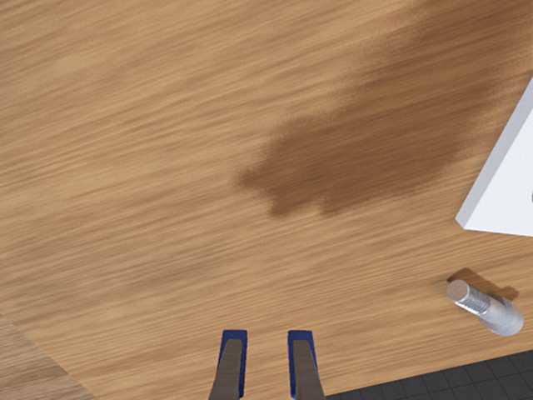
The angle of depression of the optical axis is 58°.
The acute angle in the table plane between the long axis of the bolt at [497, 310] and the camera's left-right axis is 35°.
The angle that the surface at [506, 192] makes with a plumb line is 90°.
